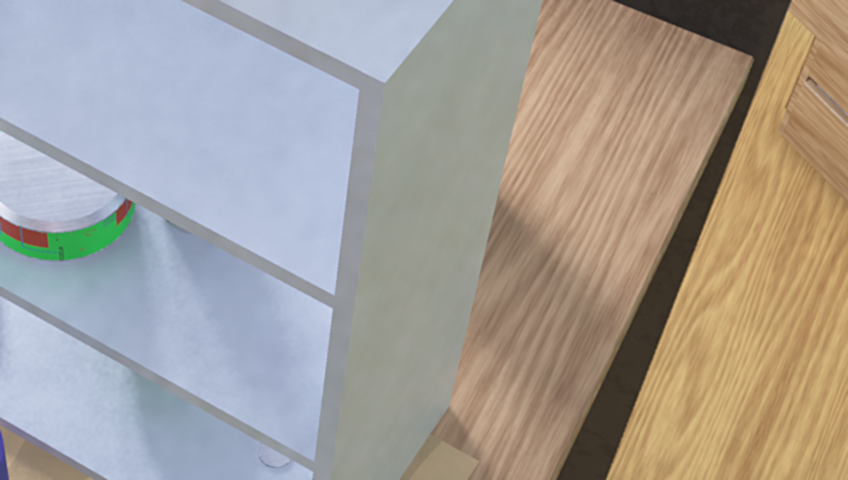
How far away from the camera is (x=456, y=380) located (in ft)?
3.76

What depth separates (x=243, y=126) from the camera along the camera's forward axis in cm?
85.1

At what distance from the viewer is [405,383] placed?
0.97 metres

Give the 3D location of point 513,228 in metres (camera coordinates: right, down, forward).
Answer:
(0.063, -0.008, 1.229)

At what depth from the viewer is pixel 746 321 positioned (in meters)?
2.13

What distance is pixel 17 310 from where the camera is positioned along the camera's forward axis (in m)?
1.13

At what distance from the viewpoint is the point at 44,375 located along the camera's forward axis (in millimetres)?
1101

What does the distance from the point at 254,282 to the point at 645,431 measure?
1.12 m

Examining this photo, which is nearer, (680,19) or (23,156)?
(23,156)

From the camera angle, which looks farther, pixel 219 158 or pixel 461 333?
pixel 461 333

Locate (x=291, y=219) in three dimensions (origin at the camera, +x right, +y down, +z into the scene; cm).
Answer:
(-6.2, -1.0, 81.9)

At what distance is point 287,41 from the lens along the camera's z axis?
2.259ft

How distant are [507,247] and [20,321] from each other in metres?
0.33

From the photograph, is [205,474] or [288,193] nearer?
[288,193]

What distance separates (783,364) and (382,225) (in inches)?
55.60

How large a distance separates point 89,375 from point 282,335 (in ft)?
0.66

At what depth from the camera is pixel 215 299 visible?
96.9 cm

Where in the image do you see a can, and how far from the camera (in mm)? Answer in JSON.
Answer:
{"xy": [55, 207], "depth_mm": 951}
